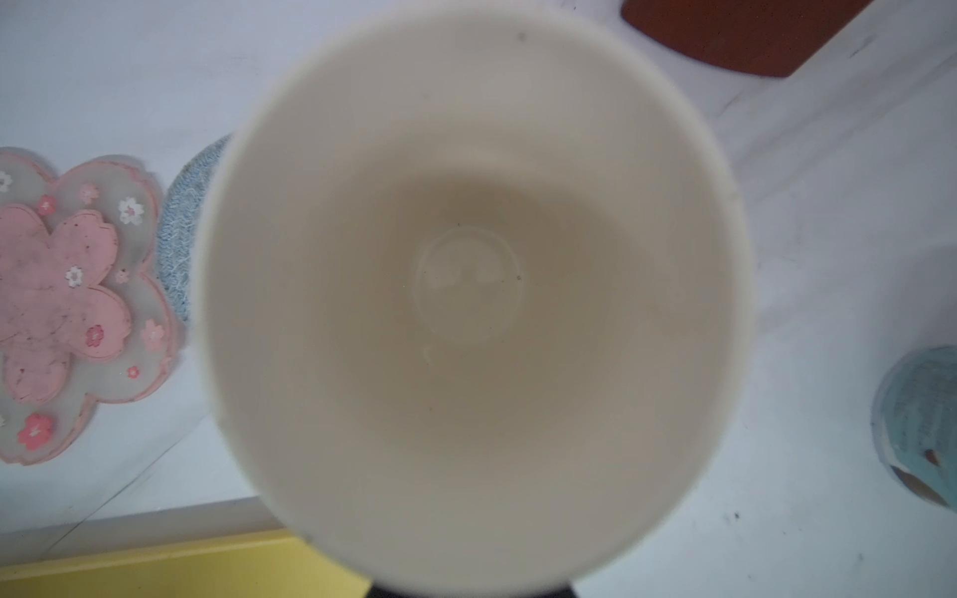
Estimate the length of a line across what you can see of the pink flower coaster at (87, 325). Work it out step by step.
True size: about 12.8 cm
Edge pixels: (88, 162), (88, 419)
Size in the image = 419 - 162 = 257 px
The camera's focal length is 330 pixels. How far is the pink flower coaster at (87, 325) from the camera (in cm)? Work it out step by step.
Distance from the camera = focal length * true size / size in the image = 330 * 12.8 / 257 = 16.4 cm
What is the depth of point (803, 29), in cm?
14.7
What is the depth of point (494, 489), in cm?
7.0
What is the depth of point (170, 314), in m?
0.173
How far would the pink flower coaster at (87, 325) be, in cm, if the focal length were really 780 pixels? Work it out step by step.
Distance from the camera = focal length * true size / size in the image = 780 * 12.8 / 257 = 38.8 cm
